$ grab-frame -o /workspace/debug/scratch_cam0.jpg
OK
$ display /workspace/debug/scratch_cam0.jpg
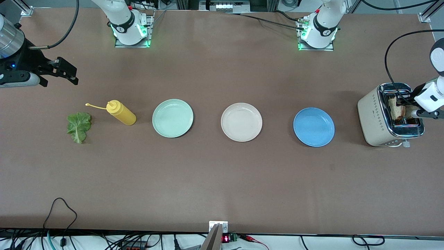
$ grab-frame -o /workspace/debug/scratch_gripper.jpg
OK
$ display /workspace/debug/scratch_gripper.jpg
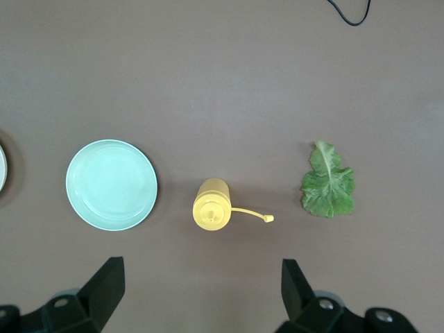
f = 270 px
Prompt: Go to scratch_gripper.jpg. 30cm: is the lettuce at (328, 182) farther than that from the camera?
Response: yes

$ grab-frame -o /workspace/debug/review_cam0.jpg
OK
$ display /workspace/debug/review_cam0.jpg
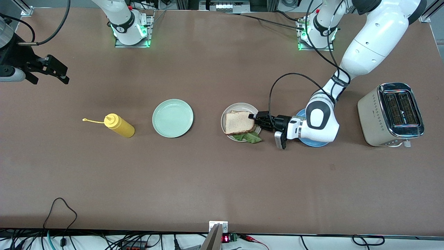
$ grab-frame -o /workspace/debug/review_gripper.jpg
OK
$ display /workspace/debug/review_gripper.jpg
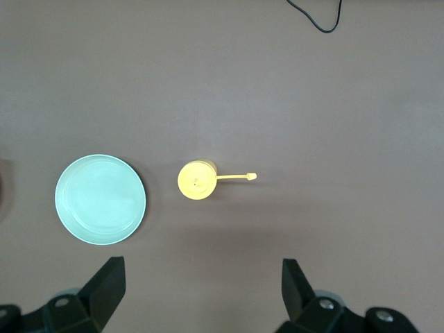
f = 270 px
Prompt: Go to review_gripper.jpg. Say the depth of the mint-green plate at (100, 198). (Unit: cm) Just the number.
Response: 59.7

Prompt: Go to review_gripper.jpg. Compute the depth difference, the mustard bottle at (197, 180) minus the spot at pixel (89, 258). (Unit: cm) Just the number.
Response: -18.4

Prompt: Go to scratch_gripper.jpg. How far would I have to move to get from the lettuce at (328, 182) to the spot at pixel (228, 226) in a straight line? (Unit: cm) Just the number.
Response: 23.7

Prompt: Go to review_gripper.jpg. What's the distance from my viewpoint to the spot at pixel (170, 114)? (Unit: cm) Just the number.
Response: 58.9

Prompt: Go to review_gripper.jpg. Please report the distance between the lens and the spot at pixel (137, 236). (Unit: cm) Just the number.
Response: 60.8

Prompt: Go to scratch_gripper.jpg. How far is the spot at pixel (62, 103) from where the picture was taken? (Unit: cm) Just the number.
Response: 58.0

